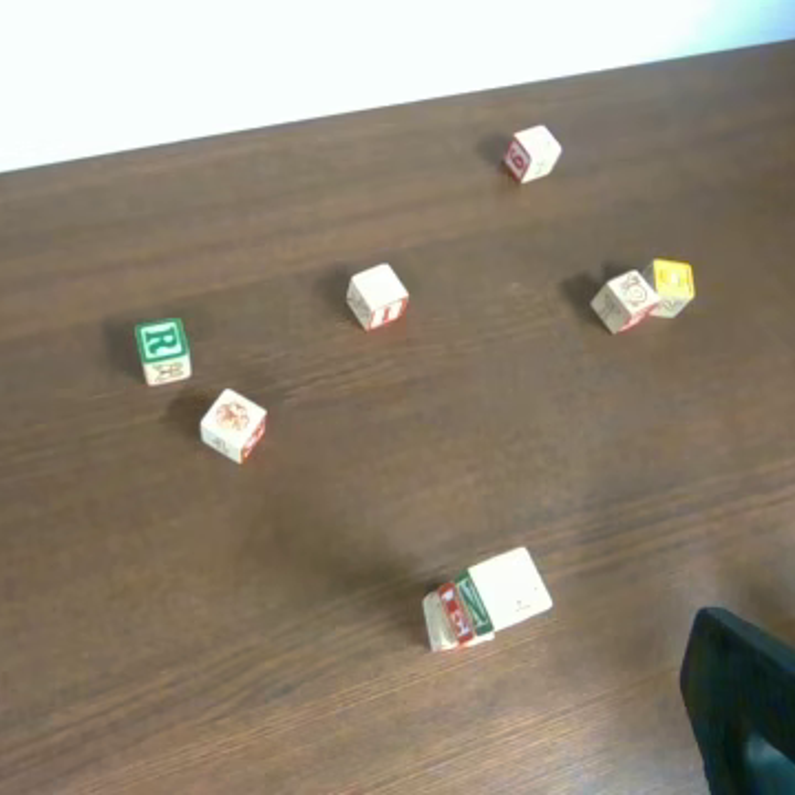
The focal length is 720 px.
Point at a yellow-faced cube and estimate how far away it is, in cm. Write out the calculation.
Location: (668, 274)
Edges: (666, 262), (673, 317)
Apparent size = sqrt((673 - 666)^2 + (317 - 262)^2) = 55 px
Physical size: about 4.2 cm
Distance from the camera = focal length * physical size / apparent size = 720 * 4.2 / 55 = 55.0 cm
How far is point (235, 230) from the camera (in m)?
0.544
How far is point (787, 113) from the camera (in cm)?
68.9
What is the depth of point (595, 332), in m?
0.545
